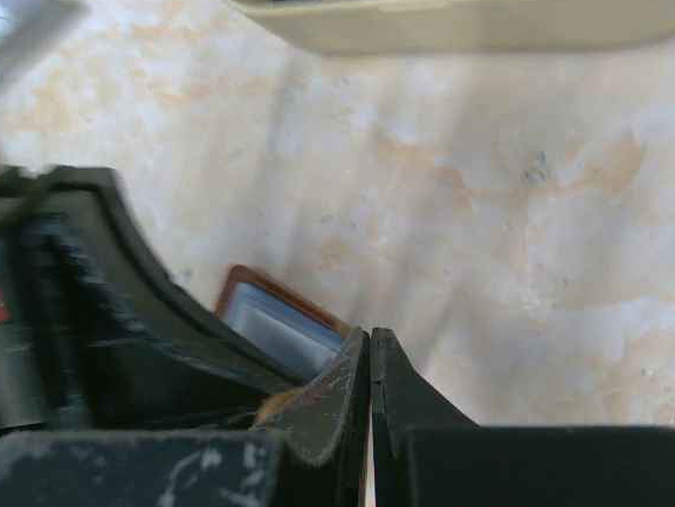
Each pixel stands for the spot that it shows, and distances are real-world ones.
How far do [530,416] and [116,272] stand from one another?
0.14 m

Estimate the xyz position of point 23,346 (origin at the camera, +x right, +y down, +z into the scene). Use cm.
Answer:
(-6.9, 2.1, 11.8)

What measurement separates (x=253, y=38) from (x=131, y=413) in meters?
0.17

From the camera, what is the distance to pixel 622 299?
15.4 cm

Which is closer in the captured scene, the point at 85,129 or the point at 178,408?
the point at 178,408

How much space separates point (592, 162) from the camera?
161mm

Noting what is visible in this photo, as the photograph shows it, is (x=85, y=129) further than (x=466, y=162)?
Yes

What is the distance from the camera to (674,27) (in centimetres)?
14.9

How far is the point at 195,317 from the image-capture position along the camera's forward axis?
165 mm

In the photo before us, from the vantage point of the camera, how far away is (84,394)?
0.14 metres

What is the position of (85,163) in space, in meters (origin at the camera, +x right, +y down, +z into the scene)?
(-0.143, -0.051, 0.306)

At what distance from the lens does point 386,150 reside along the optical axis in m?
0.20

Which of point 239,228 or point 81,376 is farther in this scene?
point 239,228

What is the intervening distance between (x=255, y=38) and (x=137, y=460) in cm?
23.8

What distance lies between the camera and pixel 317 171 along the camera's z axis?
22.0 cm

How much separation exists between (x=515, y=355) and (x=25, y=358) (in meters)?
0.14

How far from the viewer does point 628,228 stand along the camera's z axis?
15.4 centimetres
